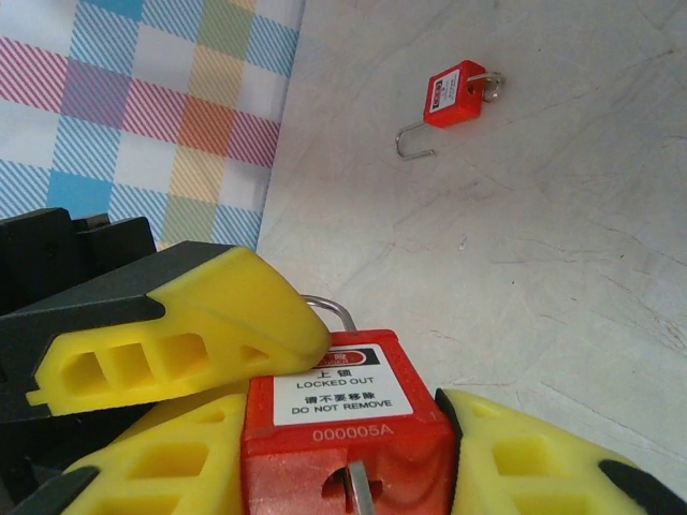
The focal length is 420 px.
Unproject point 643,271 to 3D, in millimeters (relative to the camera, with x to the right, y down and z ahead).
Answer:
(150, 6, 206)

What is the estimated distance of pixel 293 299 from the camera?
103mm

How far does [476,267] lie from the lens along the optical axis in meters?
0.302

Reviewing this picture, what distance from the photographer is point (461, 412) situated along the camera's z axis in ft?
0.262

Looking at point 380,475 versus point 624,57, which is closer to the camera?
point 380,475

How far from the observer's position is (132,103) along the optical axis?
2.265ft

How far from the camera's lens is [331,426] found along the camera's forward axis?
7.5cm

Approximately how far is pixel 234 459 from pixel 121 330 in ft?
0.129

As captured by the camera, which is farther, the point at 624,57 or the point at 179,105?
the point at 179,105

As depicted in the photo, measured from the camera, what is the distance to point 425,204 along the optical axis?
0.363m

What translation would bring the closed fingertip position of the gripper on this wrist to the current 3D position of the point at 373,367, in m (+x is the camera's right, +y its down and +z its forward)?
(0.006, -0.011, 0.000)

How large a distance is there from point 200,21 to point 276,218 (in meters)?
0.364

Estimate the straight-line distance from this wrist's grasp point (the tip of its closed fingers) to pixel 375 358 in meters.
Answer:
0.015

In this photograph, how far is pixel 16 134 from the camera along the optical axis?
630mm

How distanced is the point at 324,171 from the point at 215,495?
517 mm

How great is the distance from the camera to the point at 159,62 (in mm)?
699

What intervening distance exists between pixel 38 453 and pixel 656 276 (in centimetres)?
25.3

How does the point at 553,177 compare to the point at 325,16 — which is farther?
the point at 325,16

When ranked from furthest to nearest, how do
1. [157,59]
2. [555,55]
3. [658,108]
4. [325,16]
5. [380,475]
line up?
[157,59] → [325,16] → [555,55] → [658,108] → [380,475]

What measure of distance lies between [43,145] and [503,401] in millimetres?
728

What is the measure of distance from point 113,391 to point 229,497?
0.044 meters

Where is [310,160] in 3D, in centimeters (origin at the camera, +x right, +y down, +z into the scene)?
(-4.0, -14.2, 60.8)

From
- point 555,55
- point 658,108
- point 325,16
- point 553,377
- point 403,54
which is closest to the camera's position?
point 658,108

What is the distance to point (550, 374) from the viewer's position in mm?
241

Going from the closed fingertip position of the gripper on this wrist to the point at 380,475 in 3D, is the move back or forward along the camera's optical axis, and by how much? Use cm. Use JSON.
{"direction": "back", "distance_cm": 1.9}

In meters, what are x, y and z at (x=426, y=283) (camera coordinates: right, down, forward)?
(0.072, 0.020, 0.346)

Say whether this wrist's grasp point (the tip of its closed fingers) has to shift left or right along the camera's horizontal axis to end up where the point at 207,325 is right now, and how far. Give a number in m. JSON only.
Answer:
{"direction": "left", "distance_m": 0.029}
